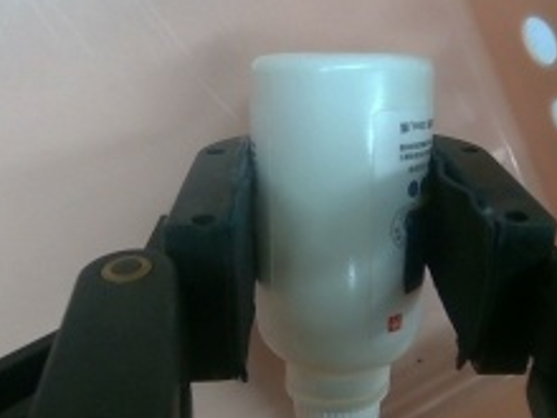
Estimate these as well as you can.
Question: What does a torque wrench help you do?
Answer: It helps you tighten a bolt or nut to a specific torque.

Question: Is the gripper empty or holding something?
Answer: The gripper is closed around an object and holding it.

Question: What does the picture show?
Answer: A white bottle with a printed label is held between two dark gripper jaws, with its neck toward the bottom of the picture.

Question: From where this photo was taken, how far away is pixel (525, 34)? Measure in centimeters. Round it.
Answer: 9 cm

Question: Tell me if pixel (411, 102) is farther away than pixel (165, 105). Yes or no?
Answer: No

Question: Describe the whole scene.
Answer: Two dark gripper jaws hold a white bottle from either side, its neck pointing toward the bottom of the view. Behind it is a pale pinkish surface with faint streaks. An orange-brown area with whitish round spots is at the upper right.

